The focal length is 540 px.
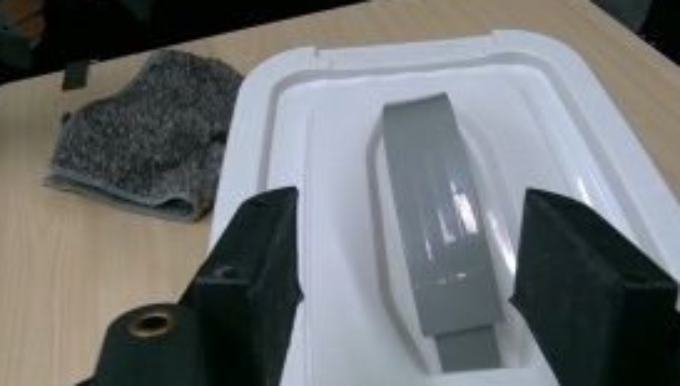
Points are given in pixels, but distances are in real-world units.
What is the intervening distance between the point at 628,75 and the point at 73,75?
51.2cm

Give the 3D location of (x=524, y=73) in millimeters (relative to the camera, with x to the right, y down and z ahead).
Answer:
(92, -60, 267)

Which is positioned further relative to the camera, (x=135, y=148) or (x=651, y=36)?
(x=651, y=36)

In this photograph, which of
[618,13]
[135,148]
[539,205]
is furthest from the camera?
[618,13]

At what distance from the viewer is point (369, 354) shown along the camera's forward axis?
162mm

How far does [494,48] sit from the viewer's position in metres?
0.270

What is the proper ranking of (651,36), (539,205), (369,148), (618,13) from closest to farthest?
(539,205), (369,148), (651,36), (618,13)

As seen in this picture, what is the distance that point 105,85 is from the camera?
512 mm

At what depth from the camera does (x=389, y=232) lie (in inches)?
7.58

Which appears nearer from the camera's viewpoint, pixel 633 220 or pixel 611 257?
pixel 611 257

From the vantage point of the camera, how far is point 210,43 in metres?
0.548

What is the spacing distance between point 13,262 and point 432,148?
0.327m

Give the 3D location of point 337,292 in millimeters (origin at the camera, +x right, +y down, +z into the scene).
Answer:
(-1, 33, 178)

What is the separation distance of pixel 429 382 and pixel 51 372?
0.838 feet

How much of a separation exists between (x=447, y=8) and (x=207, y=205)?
1.115 feet

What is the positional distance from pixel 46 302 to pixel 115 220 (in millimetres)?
72

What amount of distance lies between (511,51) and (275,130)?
12.4 cm

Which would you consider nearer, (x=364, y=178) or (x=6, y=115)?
(x=364, y=178)

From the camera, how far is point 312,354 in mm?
164

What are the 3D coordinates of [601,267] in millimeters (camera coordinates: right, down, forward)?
(36, 10, 73)

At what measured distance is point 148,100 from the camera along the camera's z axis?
42.8 centimetres

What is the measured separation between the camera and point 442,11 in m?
0.561

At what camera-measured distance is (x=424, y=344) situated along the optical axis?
0.163 m
